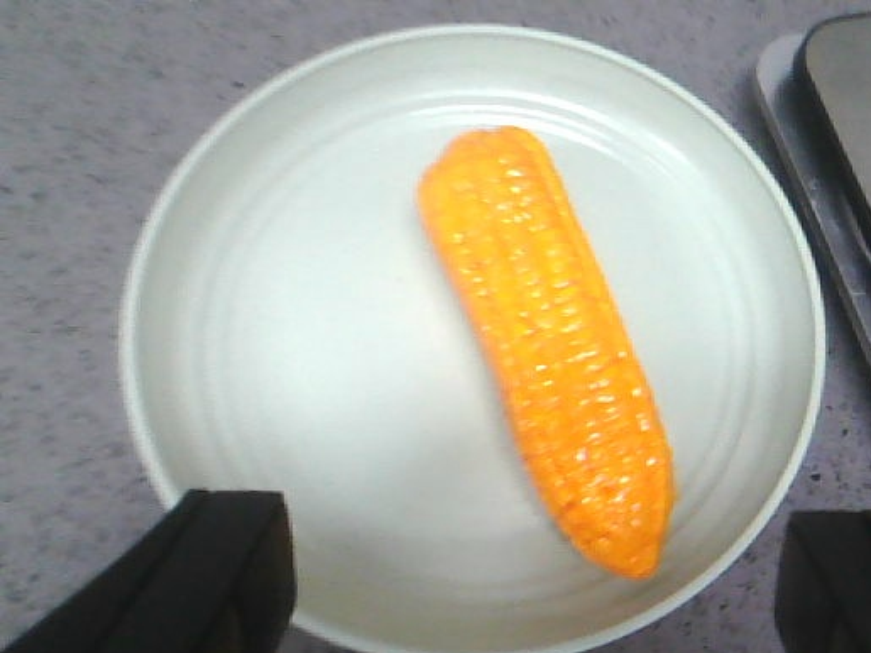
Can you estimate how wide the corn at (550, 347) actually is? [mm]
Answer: 38 millimetres
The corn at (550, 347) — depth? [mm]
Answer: It's about 220 millimetres away.
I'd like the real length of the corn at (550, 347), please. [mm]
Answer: Approximately 135 millimetres.
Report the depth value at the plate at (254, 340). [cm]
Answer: Looks like 24.8 centimetres.
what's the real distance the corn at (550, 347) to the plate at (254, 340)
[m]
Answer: Close to 0.092 metres.
